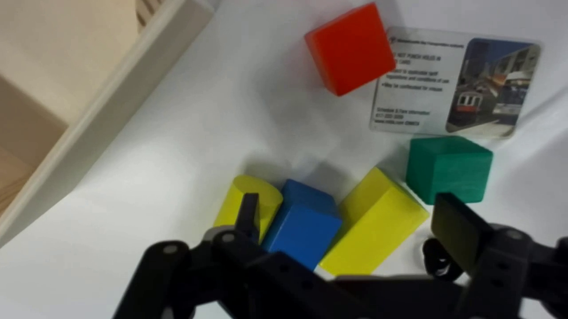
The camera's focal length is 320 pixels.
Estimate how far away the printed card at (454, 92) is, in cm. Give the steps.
Physical size ≈ 5.4 cm
Endpoints: (450, 134), (460, 32)
Size in pixels = √((460 - 450)² + (134 - 32)²) = 102 px
Depth = focal length × physical size / size in pixels = 320 × 5.4 / 102 = 16.9 cm
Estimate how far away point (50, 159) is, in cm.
11.5
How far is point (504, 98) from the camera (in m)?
0.178
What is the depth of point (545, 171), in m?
0.197
